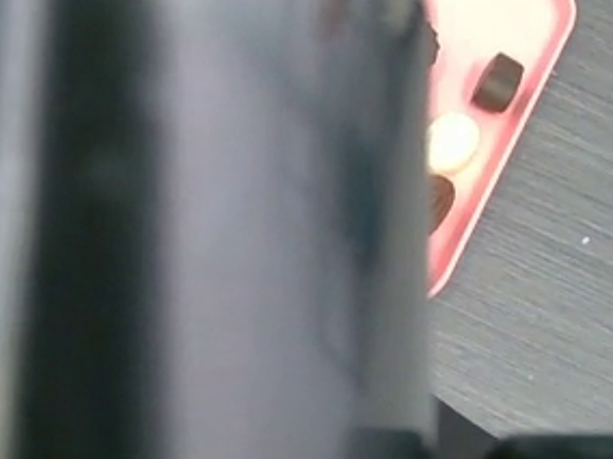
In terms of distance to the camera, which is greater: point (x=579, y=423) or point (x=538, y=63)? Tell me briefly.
For point (x=579, y=423) versus point (x=538, y=63), the deeper object is point (x=538, y=63).
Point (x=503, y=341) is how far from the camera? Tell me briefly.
The picture puts point (x=503, y=341) at a depth of 0.373m.
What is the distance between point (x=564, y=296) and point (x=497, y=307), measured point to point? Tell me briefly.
A string stretched from point (x=564, y=296) to point (x=497, y=307) would measure 0.032m.
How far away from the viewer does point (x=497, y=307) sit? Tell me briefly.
The depth of point (x=497, y=307) is 0.379m.
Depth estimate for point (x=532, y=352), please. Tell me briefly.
Point (x=532, y=352) has a depth from the camera of 0.373m.
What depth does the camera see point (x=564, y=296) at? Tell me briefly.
In camera coordinates, point (x=564, y=296) has a depth of 0.386m.
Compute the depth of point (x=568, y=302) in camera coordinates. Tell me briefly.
From the lens, point (x=568, y=302) is about 0.385m away.
